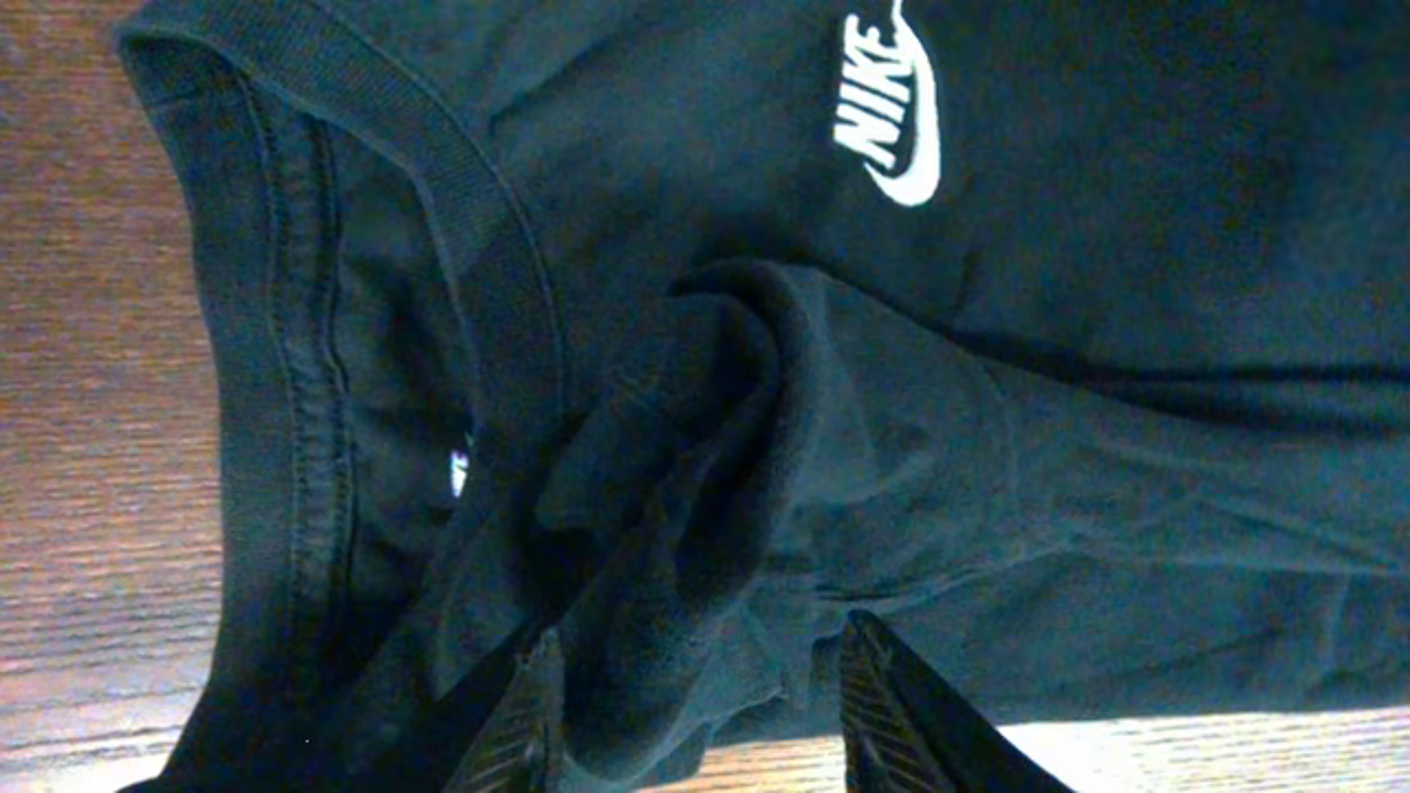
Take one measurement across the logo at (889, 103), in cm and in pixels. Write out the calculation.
Actual size ≈ 2.1 cm
Edges: (840, 103), (937, 103)
Apparent size = 937 − 840 = 97 px
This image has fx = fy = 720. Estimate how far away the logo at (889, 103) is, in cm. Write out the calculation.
Depth = focal length × actual size ÷ apparent size = 720 × 2.1 ÷ 97 = 15.6 cm
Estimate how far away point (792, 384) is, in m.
0.13
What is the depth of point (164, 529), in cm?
14.0
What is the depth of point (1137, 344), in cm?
16.4
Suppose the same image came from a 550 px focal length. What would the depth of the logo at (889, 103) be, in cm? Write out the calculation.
Depth = focal length × actual size ÷ apparent size = 550 × 2.1 ÷ 97 = 11.9 cm
